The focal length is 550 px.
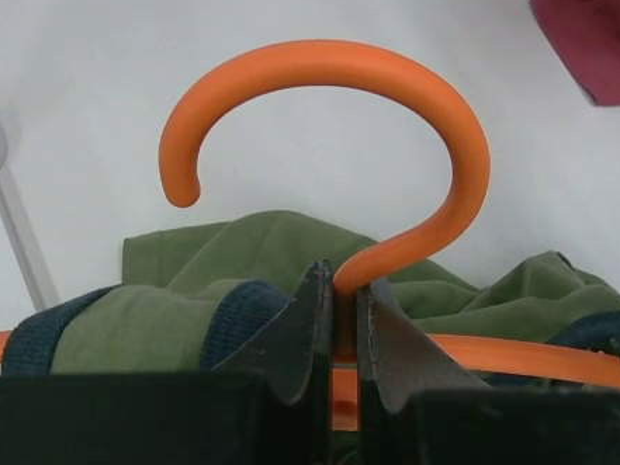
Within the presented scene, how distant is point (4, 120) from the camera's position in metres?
0.394

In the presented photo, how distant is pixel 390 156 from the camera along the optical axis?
1.300 feet

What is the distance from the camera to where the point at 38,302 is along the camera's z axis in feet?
1.094

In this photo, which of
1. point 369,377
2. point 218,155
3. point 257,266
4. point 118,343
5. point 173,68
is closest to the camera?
point 369,377

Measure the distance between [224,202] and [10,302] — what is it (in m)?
0.138

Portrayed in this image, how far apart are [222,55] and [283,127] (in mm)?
81

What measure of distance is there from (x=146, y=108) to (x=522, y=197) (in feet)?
0.919

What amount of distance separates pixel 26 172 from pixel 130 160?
6.8 centimetres

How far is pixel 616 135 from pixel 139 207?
361mm

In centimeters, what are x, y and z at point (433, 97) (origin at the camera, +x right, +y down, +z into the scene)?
(1.9, -2.1, 8.4)

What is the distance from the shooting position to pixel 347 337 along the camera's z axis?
11.8 cm

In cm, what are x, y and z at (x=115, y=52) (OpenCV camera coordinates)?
(-14.9, -13.8, 42.3)

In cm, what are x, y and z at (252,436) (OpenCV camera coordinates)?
(-0.4, 1.3, 3.7)

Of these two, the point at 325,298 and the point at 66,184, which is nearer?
the point at 325,298

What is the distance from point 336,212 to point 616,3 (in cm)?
29.7

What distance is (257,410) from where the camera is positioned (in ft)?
0.125

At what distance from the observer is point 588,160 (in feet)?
1.322

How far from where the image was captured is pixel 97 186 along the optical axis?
0.377 meters

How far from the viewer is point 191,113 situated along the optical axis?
0.293 ft

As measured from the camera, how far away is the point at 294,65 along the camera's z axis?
0.269 ft

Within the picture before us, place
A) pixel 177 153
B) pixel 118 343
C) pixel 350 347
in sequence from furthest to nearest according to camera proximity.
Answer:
pixel 118 343 → pixel 350 347 → pixel 177 153

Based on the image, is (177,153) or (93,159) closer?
(177,153)

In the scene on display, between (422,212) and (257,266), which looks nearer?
(257,266)
